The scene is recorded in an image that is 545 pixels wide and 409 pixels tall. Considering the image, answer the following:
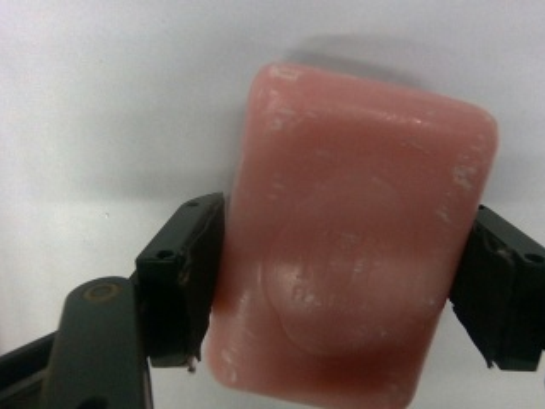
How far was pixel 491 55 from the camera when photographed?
9.4 centimetres

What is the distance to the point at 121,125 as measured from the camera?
0.340ft

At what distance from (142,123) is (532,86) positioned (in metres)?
0.11

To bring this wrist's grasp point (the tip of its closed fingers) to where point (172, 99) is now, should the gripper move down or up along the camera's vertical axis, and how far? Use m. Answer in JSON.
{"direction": "up", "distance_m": 0.035}

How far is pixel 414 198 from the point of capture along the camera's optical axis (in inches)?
2.77

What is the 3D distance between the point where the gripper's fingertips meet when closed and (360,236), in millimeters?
39

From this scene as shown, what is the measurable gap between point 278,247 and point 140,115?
57mm

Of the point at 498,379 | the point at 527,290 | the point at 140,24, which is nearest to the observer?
the point at 527,290

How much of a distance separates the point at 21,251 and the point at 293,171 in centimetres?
9.3

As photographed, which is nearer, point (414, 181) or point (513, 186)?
point (414, 181)

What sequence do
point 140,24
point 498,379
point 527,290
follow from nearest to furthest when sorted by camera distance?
1. point 527,290
2. point 140,24
3. point 498,379

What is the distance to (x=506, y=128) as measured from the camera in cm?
9.9

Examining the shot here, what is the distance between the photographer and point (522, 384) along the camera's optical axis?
0.12m

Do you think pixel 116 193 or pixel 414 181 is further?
pixel 116 193

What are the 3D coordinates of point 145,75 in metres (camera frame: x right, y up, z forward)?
(-0.034, 0.034, 0.100)

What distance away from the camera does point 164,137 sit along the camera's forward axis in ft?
0.34

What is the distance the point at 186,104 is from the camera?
0.333 ft

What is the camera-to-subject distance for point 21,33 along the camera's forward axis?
9.9 cm

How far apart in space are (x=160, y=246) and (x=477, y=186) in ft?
0.20

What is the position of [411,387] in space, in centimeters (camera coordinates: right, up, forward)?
(3.0, -4.0, 7.9)

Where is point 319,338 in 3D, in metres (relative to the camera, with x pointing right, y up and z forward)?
(0.010, -0.028, 0.078)

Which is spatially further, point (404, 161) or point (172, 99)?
point (172, 99)

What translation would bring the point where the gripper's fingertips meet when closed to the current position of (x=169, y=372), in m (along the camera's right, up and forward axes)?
(-0.047, -0.046, 0.006)

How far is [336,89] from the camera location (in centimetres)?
6.9

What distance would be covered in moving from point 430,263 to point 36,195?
4.23 inches

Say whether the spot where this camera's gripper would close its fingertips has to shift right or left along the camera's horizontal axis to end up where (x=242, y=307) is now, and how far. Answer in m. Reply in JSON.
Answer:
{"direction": "left", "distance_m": 0.021}
